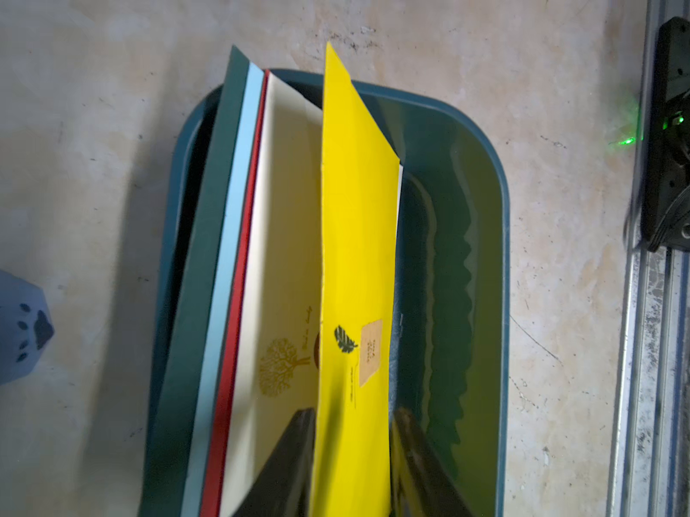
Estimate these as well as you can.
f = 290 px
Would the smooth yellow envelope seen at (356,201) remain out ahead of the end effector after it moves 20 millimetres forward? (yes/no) yes
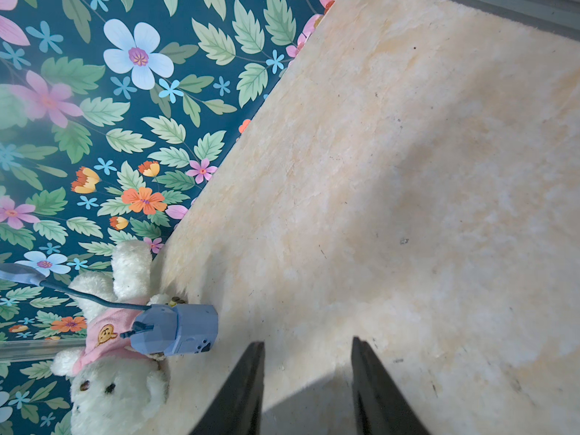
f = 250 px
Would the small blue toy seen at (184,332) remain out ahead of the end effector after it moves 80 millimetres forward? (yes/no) yes
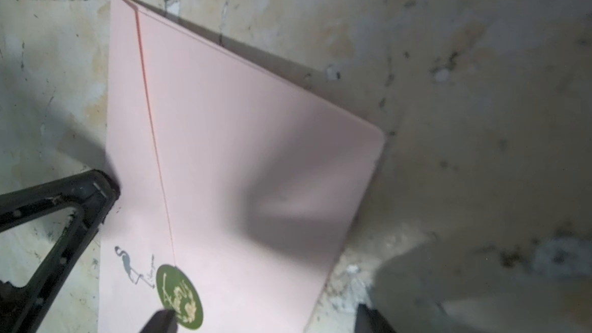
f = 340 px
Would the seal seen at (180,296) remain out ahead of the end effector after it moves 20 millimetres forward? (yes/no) yes
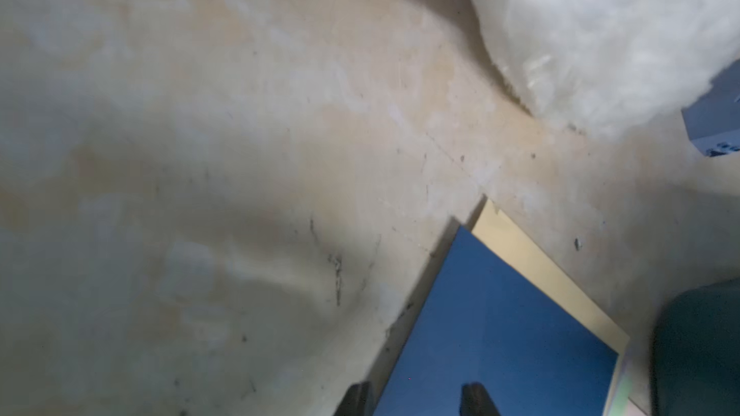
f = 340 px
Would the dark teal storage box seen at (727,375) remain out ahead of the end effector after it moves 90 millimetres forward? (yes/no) no
